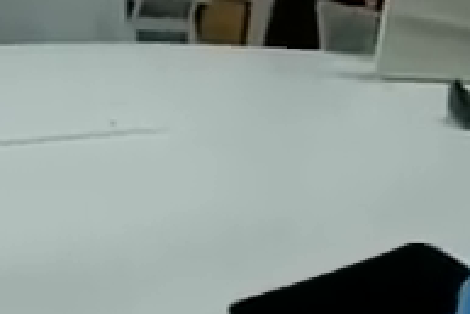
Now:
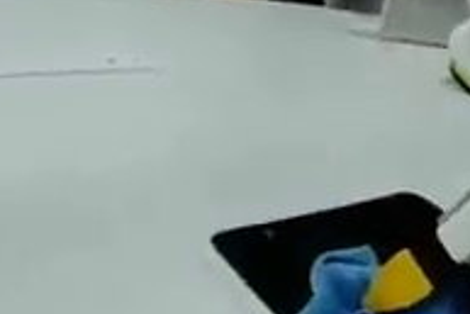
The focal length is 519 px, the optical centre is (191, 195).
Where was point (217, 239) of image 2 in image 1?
[234, 309]
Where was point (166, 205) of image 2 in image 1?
[178, 275]
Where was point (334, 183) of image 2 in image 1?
[344, 239]
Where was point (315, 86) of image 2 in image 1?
[316, 136]
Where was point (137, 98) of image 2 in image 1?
[140, 161]
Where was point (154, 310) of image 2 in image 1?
out of view
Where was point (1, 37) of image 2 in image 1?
out of view
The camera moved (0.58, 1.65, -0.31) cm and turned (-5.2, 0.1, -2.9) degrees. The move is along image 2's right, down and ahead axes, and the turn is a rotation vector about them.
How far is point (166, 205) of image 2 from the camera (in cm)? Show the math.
Match in image 1: (178, 275)
Lens distortion: small
With the camera's turn undone = (178, 275) rotated by (5.2, -0.1, 2.9) degrees = (174, 227)
Disparity in y = 227 - 205 = 22 px
Pixels from centre = 227 - 195 = 32 px
Depth = (focal length × move down - pixels from centre × move ahead) / disparity = (519 × 1.65 - 32 × (-0.31)) / 22 = (856.35 - (-9.92)) / 22 = 866.27 / 22 = 39.4 cm
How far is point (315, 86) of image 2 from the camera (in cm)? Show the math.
Match in image 1: (316, 136)
Lens distortion: small
With the camera's turn undone = (316, 136) rotated by (5.2, -0.1, 2.9) degrees = (321, 94)
Disparity in y = 94 - 86 = 8 px, too small to triangulate
Depth ≈ 75.3 cm
